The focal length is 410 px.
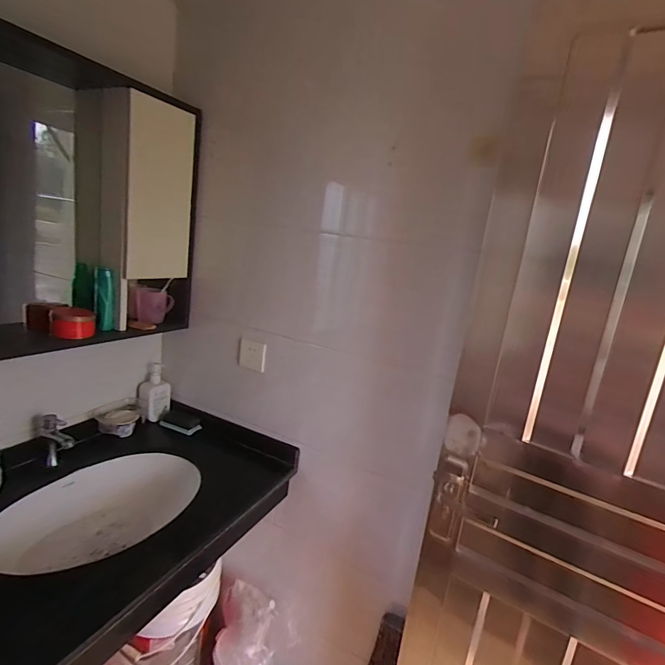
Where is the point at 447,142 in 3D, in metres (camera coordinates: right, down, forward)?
(0.333, -0.551, 1.201)

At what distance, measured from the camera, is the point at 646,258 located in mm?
657

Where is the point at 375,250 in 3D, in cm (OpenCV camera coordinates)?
(22.5, -42.9, 216.7)

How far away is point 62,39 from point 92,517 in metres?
1.099

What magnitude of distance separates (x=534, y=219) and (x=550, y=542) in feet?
3.691

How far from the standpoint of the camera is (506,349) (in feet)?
2.586

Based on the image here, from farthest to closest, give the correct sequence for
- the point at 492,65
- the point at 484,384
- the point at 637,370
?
the point at 492,65, the point at 484,384, the point at 637,370

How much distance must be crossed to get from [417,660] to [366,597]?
38.6 cm

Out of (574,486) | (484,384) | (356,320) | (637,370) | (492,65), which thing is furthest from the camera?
(356,320)

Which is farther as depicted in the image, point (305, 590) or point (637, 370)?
point (305, 590)

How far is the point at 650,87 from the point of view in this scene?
2.055ft

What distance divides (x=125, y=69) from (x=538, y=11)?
951 millimetres

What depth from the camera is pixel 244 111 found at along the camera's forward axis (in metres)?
1.285

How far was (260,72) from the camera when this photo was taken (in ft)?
3.984

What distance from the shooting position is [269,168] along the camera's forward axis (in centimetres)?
142.0

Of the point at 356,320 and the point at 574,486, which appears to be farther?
the point at 356,320

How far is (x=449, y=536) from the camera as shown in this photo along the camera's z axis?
0.879 meters

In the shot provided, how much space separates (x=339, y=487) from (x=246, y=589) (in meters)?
0.412

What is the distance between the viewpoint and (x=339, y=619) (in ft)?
4.328

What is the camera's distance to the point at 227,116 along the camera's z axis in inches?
50.15

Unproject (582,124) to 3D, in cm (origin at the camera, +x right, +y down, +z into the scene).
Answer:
(40.7, -33.8, 67.4)

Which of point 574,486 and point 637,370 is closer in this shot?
point 637,370

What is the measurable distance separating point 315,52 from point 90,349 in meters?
0.974
